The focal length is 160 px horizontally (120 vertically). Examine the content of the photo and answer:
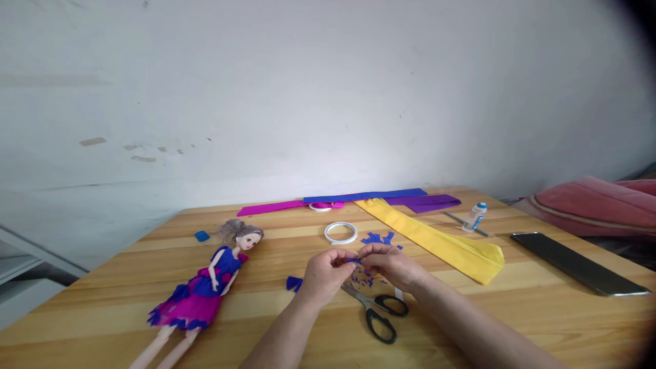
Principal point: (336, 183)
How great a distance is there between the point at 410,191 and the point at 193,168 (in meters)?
0.83

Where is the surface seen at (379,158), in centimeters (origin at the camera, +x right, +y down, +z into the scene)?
(17.0, -12.9, 63.8)

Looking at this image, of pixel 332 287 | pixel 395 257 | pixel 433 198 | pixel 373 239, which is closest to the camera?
pixel 332 287

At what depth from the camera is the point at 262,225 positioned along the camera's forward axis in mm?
522

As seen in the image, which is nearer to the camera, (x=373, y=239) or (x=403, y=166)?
(x=373, y=239)

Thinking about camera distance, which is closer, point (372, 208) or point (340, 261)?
point (340, 261)

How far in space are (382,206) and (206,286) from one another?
0.51 meters

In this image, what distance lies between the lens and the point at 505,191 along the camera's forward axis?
883 millimetres

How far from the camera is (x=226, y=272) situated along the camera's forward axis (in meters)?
0.33

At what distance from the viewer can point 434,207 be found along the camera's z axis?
56.4 centimetres

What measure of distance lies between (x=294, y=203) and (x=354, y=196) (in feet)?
0.78

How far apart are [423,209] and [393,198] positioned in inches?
4.74

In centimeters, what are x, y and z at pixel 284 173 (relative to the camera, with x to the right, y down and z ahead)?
(-20.3, -5.1, 62.4)

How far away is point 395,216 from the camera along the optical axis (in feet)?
1.71

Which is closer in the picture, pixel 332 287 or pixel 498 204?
pixel 332 287

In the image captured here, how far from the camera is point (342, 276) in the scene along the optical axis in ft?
0.84

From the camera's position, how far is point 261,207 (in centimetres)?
61.5

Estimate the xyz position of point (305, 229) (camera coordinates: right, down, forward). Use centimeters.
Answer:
(-9.5, 18.7, 48.8)

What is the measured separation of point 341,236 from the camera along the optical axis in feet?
1.48

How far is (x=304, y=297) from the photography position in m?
0.23

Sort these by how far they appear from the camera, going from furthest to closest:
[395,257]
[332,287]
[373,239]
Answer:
[373,239] > [395,257] > [332,287]

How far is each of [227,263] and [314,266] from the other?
216mm

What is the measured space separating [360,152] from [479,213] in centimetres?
42.9
